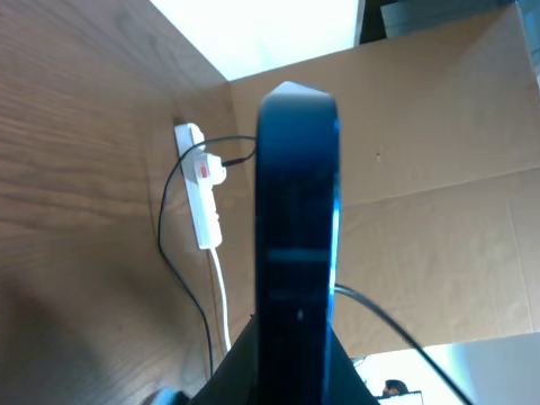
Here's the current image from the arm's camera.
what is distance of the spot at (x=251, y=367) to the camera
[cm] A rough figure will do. 7 cm
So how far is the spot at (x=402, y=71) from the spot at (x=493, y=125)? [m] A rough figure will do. 0.27 m
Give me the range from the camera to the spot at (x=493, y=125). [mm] 873 mm
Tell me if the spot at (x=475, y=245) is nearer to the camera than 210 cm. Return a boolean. true
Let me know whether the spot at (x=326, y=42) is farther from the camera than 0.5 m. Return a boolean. true
